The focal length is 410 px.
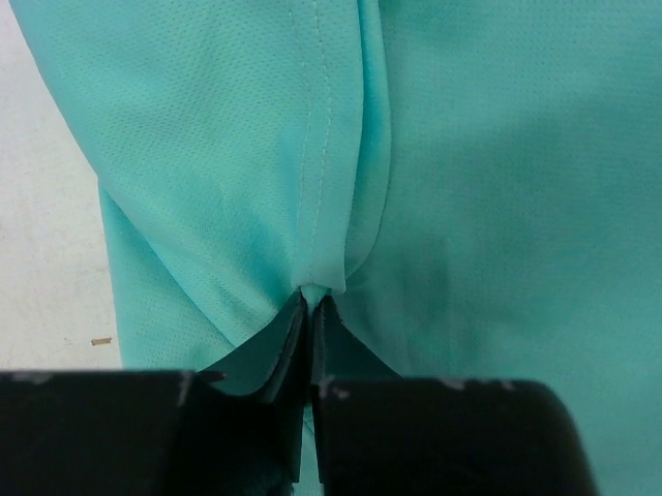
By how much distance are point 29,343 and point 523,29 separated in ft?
0.748

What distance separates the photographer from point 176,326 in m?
0.156

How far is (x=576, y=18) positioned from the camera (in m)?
0.112

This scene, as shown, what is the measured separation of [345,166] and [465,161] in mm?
38

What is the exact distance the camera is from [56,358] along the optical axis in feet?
0.589

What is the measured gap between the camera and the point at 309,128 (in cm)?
13.0

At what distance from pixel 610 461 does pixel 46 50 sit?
9.34 inches

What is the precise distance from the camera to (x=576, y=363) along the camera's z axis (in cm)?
13.4

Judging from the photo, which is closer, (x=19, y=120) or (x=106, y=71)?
(x=106, y=71)

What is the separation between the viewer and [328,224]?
0.133 metres

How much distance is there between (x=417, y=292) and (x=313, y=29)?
91 mm

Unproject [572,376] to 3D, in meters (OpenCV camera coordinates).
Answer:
(0.082, 0.042, 0.136)

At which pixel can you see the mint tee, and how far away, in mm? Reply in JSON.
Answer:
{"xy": [497, 155], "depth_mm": 125}

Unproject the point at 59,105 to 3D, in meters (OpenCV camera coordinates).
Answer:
(-0.094, -0.051, 0.140)

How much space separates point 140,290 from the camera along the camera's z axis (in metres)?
0.157

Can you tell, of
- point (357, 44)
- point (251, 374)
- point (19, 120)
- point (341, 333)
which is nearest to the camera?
point (251, 374)

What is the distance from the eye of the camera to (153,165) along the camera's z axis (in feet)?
0.461

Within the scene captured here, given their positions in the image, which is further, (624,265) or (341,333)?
(624,265)
